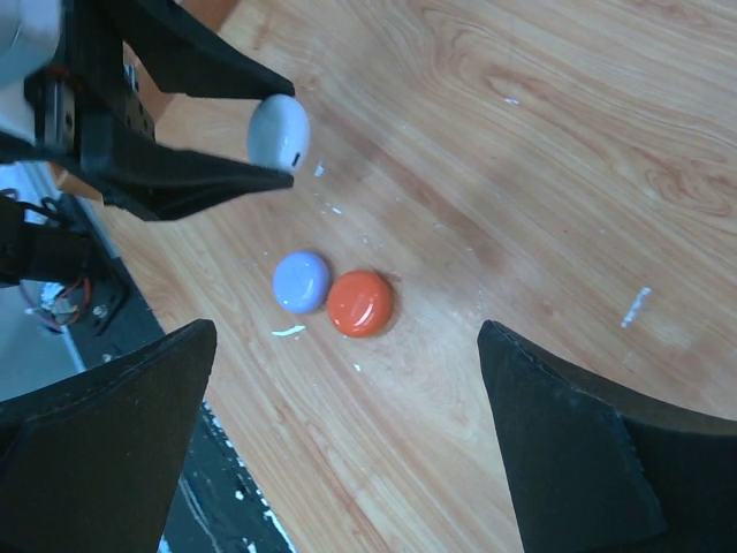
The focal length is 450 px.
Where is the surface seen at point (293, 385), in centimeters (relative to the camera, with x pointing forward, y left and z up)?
(36.2, 5.8, -9.0)

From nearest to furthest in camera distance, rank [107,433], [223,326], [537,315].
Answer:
[107,433], [537,315], [223,326]

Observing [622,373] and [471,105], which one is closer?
[622,373]

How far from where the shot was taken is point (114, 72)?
19.4cm

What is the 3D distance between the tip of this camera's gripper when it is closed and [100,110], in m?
0.140

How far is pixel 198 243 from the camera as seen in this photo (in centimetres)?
43.9

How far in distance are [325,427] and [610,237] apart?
0.238 meters

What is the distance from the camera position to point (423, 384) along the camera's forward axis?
1.015ft

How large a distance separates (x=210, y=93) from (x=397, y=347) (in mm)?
204

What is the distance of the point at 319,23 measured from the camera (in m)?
0.400

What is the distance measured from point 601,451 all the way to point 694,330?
0.708ft

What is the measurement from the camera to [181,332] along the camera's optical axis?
12.9 cm

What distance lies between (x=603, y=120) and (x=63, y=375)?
0.597 meters

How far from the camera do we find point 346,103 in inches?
14.72

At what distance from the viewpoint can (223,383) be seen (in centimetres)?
39.9

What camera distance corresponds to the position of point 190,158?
0.679ft

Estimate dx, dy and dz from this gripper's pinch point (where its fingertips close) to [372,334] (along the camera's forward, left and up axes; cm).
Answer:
(18.4, -1.2, -2.6)

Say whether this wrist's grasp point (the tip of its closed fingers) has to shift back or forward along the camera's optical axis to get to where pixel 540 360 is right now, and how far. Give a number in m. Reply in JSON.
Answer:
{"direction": "back", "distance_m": 0.042}

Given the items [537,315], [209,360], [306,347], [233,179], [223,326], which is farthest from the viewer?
[223,326]

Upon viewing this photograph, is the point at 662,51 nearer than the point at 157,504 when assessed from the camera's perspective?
No

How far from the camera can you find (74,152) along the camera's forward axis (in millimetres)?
168

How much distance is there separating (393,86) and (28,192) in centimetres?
55.0

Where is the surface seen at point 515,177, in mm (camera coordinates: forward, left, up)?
(297, -100, 64)

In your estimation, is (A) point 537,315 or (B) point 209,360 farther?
(A) point 537,315

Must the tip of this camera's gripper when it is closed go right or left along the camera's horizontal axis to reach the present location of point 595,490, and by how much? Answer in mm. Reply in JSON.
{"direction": "right", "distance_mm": 46}

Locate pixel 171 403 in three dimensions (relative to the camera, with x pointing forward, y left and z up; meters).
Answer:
(0.116, 0.051, -0.034)

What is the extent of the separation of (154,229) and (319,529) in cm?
33.6
